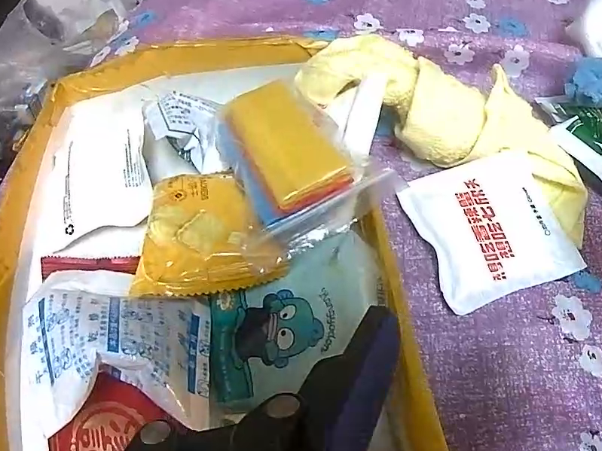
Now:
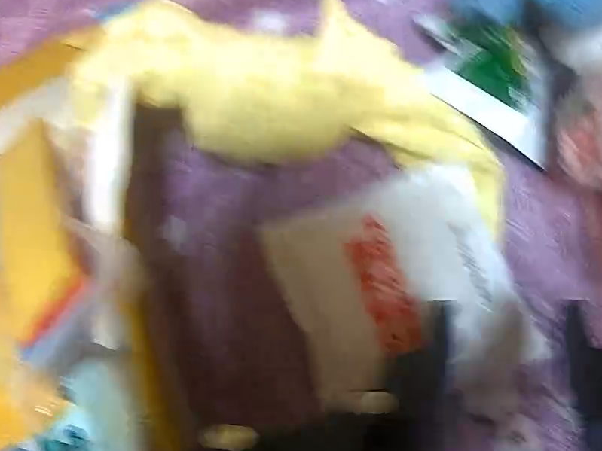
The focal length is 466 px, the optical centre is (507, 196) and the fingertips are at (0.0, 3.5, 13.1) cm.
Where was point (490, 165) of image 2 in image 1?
[580, 189]
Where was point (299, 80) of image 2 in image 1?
[480, 112]
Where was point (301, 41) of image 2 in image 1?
[475, 89]
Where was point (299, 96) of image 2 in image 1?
[478, 121]
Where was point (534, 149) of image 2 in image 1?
out of view
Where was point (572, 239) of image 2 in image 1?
out of view
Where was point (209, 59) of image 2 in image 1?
[423, 81]
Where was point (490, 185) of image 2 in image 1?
[577, 200]
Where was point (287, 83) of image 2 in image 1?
[473, 111]
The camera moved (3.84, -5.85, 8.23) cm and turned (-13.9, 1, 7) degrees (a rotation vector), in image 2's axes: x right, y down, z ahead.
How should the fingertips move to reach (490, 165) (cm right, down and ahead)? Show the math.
In image 1: (580, 189)
Lens distortion: small
Corrected for the turn = (580, 189) rotated by (13.9, -1, -7) degrees = (566, 65)
Disparity in y = 65 - 165 = -100 px
Pixels from centre = 65 - 196 = -131 px
Depth = (focal length * move down - pixels from centre * move ahead) / disparity = (466 * (-5.85) - (-131) * 8.23) / (-100) = (-2726.1 - (-1078.13)) / (-100) = -1647.97 / (-100) = 16.5 cm
Right of the camera = (x - centre x) * depth / focal length = (490 - 507) * 16.5 / 466 = -0.6 cm
Down from the camera = (y - centre y) * depth / focal length = (165 - 196) * 16.5 / 466 = -1.1 cm
From the fingertips = (right, down, depth) - fingertips = (-0.6, -1.1, 16.5) - (0.0, 3.5, 13.1) = (-0.6, -4.6, 3.4) cm
Between the fingers? no
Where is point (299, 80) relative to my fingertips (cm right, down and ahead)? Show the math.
In image 1: (480, 112)
Lens distortion: too large to triangulate
Depth ≈ 13.1 cm
Right of the camera ≈ -6.5 cm
Down from the camera ≈ -3.6 cm
From the fingertips = (right, down, depth) - fingertips = (-6.5, -3.6, 13.1) - (0.0, 3.5, 13.1) = (-6.5, -7.1, 0.0) cm
Between the fingers? no
